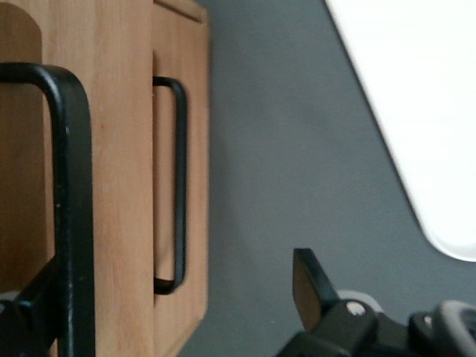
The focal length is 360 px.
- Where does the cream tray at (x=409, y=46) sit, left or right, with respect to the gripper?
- Right.
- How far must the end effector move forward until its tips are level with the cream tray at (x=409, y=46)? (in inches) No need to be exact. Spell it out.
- Seven inches.
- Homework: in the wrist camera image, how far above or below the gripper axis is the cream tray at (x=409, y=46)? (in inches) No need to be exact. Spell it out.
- Up four inches.
